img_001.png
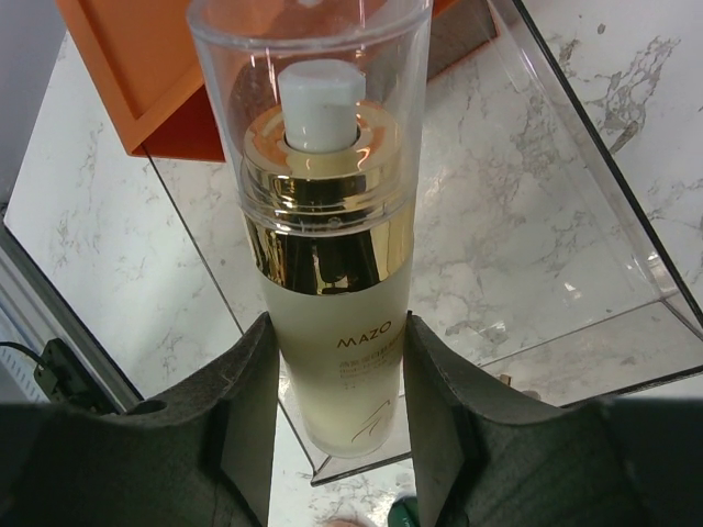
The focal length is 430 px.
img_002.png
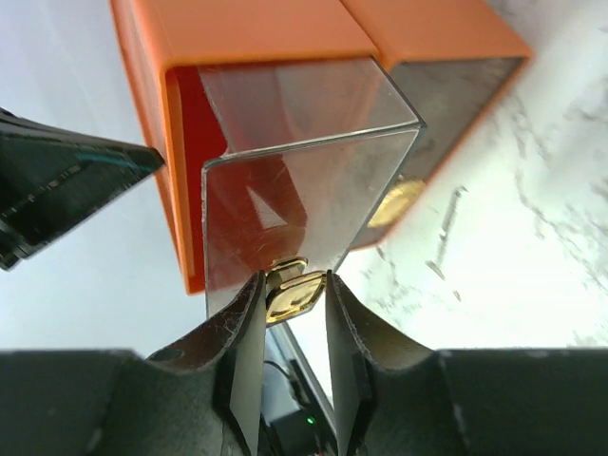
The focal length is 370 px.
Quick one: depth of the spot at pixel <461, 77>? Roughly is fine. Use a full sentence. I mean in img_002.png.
Judging by eye, the spot at pixel <461, 77> is 14 centimeters from the camera.
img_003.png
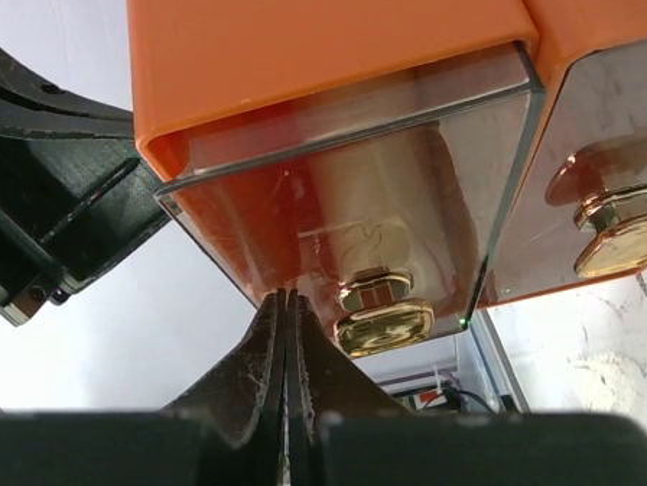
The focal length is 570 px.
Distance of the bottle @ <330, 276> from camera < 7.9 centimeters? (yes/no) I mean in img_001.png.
no
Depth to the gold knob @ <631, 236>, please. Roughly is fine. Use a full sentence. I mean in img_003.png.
The depth of the gold knob @ <631, 236> is 15 centimeters.
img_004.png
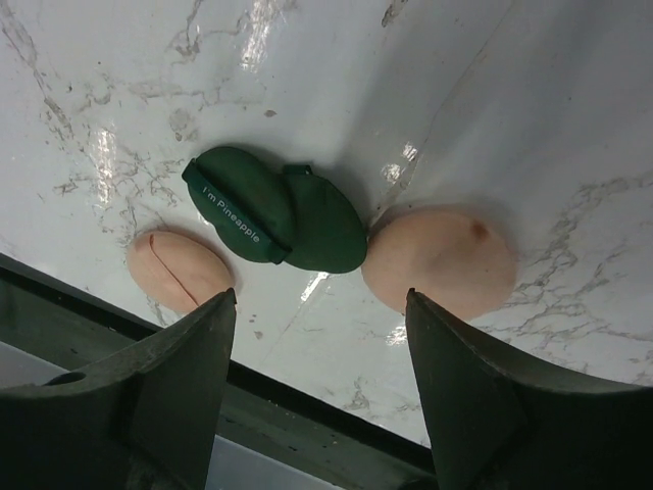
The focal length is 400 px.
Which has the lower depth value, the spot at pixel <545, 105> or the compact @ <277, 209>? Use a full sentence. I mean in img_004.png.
Comparing the spot at pixel <545, 105> and the compact @ <277, 209>, the smaller distance from the camera belongs to the spot at pixel <545, 105>.
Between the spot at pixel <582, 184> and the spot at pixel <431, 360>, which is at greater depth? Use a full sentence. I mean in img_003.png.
Between the spot at pixel <582, 184> and the spot at pixel <431, 360>, the greater distance from the camera belongs to the spot at pixel <431, 360>.
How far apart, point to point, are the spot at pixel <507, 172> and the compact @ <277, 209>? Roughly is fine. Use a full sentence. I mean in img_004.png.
Going straight from the spot at pixel <507, 172> to the compact @ <277, 209> covers 8 centimeters.
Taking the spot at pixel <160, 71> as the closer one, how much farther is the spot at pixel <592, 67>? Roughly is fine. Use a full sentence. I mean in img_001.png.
From the viewpoint, the spot at pixel <592, 67> is farther than the spot at pixel <160, 71> by approximately 6 centimeters.
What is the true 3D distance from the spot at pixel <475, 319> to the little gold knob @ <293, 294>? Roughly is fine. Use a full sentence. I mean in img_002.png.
distance from the spot at pixel <475, 319> to the little gold knob @ <293, 294> is roughly 12 centimeters
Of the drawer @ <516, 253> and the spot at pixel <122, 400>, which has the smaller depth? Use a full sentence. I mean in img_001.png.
Between the spot at pixel <122, 400> and the drawer @ <516, 253>, the nearer to the camera turns out to be the drawer @ <516, 253>.
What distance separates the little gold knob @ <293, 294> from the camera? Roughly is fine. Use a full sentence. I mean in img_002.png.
The depth of the little gold knob @ <293, 294> is 16 centimeters.
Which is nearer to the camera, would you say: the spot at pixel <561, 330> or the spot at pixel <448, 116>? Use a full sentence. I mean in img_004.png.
Comparing the spot at pixel <561, 330> with the spot at pixel <448, 116>, the nearer to the camera is the spot at pixel <448, 116>.
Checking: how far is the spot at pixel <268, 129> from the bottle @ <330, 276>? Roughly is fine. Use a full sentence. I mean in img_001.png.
The Euclidean distance from the spot at pixel <268, 129> to the bottle @ <330, 276> measures 4 centimeters.
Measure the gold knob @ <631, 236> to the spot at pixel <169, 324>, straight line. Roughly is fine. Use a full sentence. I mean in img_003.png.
The gold knob @ <631, 236> and the spot at pixel <169, 324> are 68 centimeters apart.
